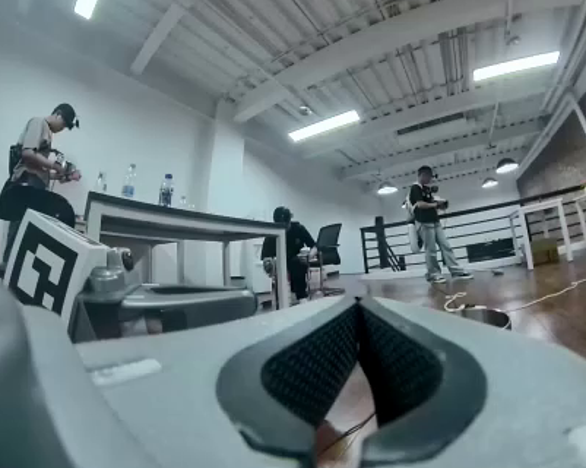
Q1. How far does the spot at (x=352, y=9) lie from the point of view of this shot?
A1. 1.57 m.

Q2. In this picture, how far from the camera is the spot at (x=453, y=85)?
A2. 2.36 m.

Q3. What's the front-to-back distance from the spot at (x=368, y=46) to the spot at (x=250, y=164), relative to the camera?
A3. 2.12 m.

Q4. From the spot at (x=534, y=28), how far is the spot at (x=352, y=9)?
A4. 2.48 m.

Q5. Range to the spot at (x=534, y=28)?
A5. 0.88 m.

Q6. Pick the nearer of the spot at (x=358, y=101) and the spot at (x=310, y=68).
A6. The spot at (x=310, y=68).

